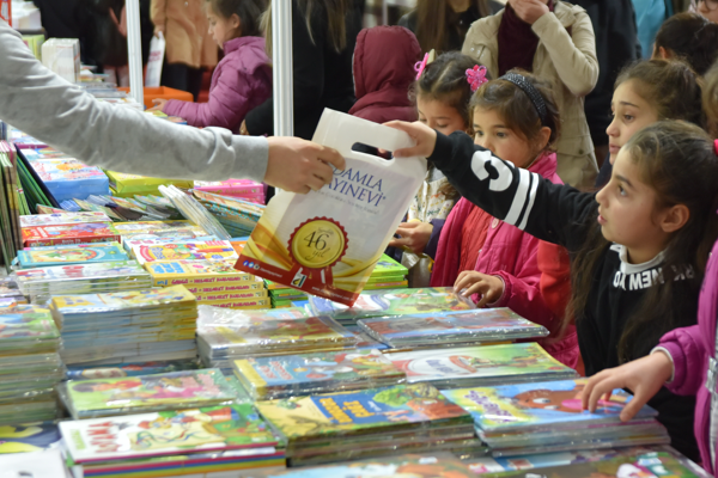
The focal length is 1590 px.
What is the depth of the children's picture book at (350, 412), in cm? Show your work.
Endpoints: (273, 425), (457, 405)
Actual size ≈ 28.9 cm
Apparent size = √((457 − 273)² + (425 − 405)²) = 185 px
Depth = focal length × actual size ÷ apparent size = 1590 × 28.9 ÷ 185 = 248.4 cm
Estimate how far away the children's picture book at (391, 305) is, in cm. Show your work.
Endpoints: (312, 312), (470, 299)
Actual size ≈ 30.2 cm
Apparent size = √((470 − 312)² + (312 − 299)²) = 159 px
Depth = focal length × actual size ÷ apparent size = 1590 × 30.2 ÷ 159 = 302.0 cm
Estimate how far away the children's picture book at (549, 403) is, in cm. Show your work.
Endpoints: (460, 407), (632, 396)
Actual size ≈ 27.5 cm
Apparent size = √((632 − 460)² + (407 − 396)²) = 172 px
Depth = focal length × actual size ÷ apparent size = 1590 × 27.5 ÷ 172 = 254.2 cm
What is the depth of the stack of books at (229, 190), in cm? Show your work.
Endpoints: (194, 181), (265, 196)
Actual size ≈ 18.4 cm
Apparent size = √((265 − 194)² + (196 − 181)²) = 73 px
Depth = focal length × actual size ÷ apparent size = 1590 × 18.4 ÷ 73 = 400.8 cm
